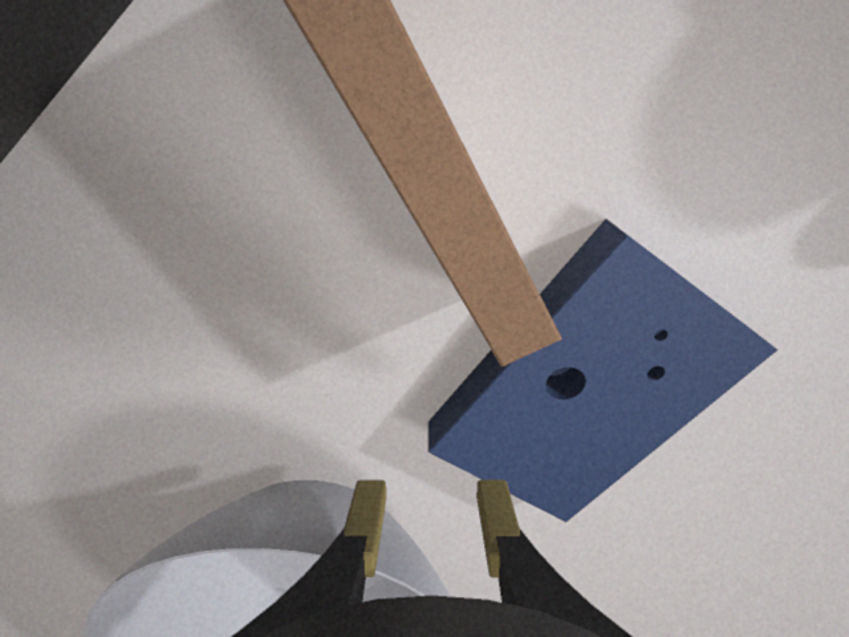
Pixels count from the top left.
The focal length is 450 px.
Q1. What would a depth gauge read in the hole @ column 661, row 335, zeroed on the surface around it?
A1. 0.4 cm

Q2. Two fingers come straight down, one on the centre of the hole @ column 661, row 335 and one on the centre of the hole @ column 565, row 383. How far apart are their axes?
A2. 3.3 cm

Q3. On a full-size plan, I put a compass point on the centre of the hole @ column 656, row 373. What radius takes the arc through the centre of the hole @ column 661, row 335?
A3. 1.5 cm

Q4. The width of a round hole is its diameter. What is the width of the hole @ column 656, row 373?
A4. 0.6 cm

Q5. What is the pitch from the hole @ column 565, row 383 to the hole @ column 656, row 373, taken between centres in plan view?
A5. 3.0 cm

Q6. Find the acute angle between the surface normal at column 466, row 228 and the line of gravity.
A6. 0°

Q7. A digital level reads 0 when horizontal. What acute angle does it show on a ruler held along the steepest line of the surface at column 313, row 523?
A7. 65°

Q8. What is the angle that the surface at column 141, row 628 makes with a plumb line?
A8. 27°

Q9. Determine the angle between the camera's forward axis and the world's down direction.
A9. 28°

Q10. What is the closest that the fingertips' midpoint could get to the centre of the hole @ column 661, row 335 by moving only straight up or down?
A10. 8.1 cm

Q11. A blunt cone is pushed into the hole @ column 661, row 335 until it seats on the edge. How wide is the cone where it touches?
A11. 0.4 cm

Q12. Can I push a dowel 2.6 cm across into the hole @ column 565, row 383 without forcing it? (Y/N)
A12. N

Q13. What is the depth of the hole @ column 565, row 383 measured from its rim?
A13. 1.5 cm

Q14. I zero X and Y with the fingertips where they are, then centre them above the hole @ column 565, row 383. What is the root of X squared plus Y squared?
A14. 4.8 cm

